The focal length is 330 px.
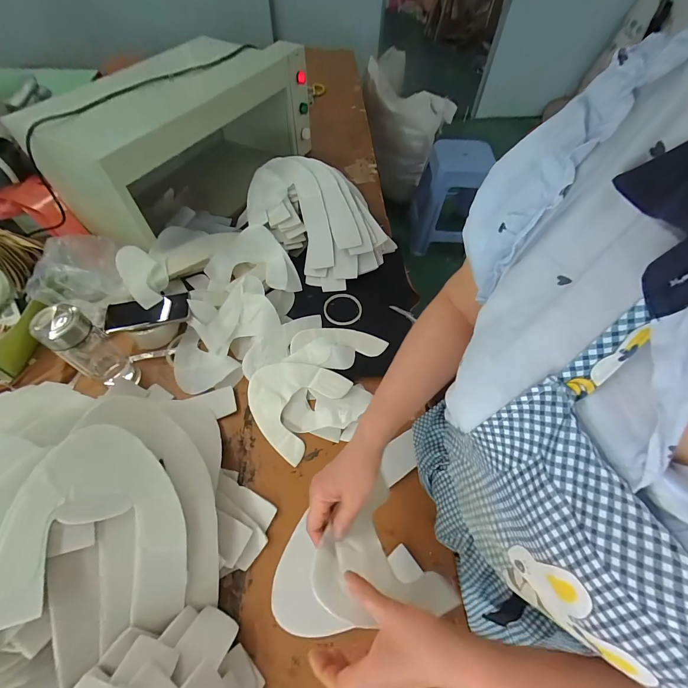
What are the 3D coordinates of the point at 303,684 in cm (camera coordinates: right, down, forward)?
(-5.3, 44.1, 43.0)

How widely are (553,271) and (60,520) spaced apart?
55.4cm

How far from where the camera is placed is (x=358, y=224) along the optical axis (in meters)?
0.740

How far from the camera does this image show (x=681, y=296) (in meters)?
0.149

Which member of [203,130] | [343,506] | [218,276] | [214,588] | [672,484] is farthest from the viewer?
[203,130]

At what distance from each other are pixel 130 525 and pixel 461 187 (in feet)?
5.370

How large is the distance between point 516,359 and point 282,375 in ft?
1.571

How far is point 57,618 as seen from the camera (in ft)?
1.165

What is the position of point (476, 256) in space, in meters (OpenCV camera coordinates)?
(0.111, -0.073, 0.277)

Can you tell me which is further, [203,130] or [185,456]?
[203,130]

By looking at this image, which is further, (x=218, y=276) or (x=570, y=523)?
(x=218, y=276)

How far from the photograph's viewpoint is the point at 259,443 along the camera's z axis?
1.952 ft

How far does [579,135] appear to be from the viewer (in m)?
0.198

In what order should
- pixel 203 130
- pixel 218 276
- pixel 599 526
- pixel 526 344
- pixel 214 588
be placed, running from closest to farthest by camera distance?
pixel 599 526 < pixel 526 344 < pixel 214 588 < pixel 218 276 < pixel 203 130

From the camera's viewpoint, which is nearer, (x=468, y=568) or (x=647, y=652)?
(x=647, y=652)

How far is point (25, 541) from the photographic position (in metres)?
0.362

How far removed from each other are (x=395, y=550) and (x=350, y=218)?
2.106ft

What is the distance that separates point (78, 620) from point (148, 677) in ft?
0.324

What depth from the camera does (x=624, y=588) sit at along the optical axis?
0.168 meters

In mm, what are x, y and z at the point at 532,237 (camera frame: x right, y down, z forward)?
(131, -73, 229)

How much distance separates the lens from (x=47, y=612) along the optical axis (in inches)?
13.83

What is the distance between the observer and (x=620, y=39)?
1723 mm

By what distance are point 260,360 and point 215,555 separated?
32.9 centimetres
